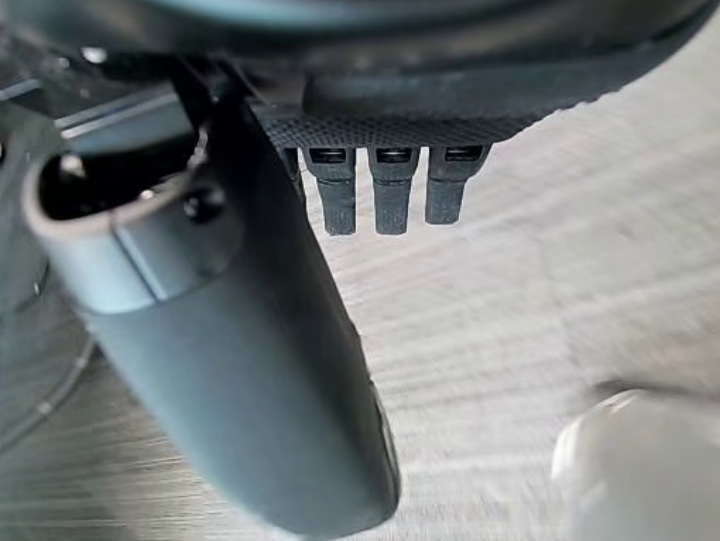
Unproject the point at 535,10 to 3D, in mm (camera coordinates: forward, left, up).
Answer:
(40, -17, 25)

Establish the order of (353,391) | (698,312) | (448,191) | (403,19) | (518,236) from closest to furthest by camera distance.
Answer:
1. (403,19)
2. (353,391)
3. (448,191)
4. (698,312)
5. (518,236)

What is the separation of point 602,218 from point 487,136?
608mm

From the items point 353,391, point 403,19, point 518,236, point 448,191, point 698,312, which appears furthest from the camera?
point 518,236

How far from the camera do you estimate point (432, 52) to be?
44 millimetres

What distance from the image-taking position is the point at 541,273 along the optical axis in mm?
646

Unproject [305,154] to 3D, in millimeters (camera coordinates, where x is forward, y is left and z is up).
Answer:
(118, 15, 32)

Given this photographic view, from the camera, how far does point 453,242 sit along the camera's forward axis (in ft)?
2.403

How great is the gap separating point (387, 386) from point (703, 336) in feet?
1.518

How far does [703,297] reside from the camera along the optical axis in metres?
0.533

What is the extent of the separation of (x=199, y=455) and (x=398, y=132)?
75 millimetres

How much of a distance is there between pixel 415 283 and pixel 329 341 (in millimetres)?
700

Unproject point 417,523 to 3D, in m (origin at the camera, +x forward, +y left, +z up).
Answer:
(0.676, -0.091, -0.404)

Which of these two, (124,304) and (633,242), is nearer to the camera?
(124,304)

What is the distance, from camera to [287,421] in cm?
6.3

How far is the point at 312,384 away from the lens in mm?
64

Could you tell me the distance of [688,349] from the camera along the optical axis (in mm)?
533

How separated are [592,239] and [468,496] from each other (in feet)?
1.408

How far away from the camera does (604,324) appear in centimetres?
58.8

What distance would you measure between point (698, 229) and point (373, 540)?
0.679 m

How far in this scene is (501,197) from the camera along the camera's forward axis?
70.2 cm

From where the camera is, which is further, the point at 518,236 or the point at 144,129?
the point at 518,236

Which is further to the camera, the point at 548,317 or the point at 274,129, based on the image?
the point at 548,317
